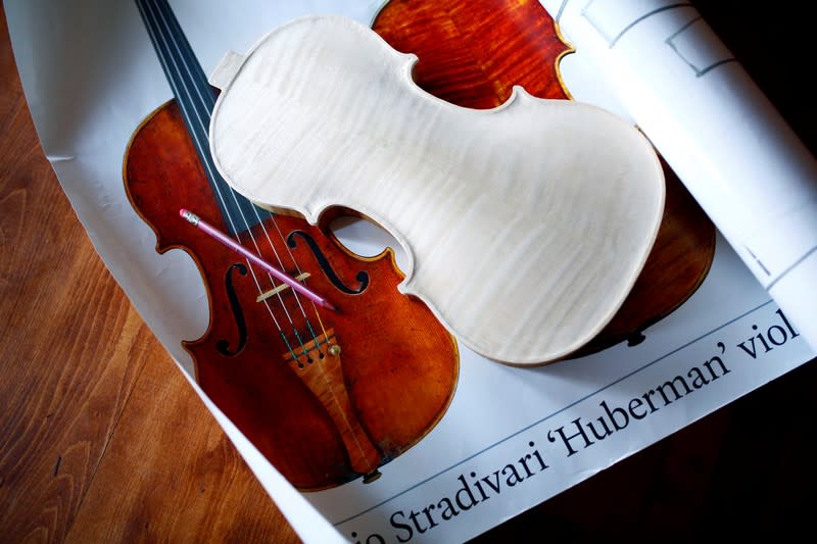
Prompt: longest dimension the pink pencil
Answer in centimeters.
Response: 14.0

